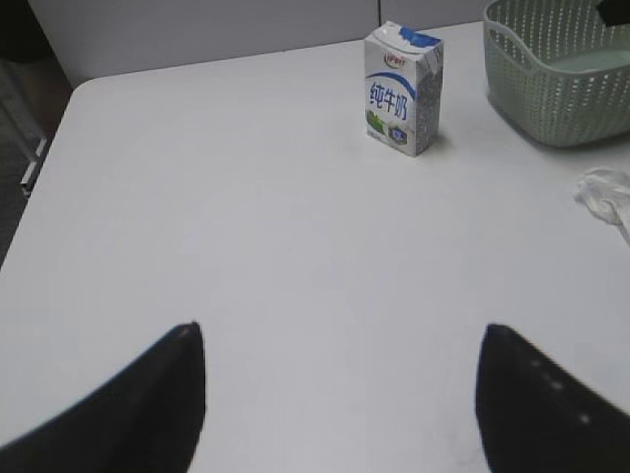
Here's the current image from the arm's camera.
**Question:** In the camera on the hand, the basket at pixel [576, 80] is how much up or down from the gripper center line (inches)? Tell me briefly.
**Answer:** Offset is 0.7 inches up.

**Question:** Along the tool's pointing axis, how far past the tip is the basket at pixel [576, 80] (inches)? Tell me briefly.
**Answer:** Something like 13.5 inches.

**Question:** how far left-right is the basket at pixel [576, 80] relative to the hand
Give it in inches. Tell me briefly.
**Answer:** 7.5 inches right, roughly.

